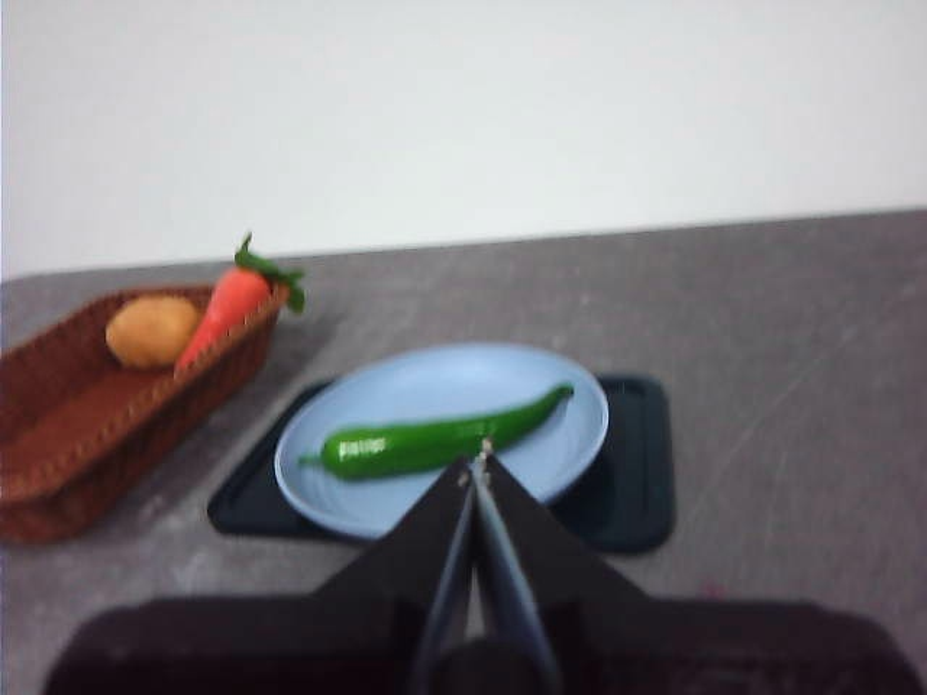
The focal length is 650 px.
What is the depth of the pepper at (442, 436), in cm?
39.1
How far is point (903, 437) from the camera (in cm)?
36.5
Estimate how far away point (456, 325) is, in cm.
58.9
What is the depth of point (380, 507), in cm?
37.1
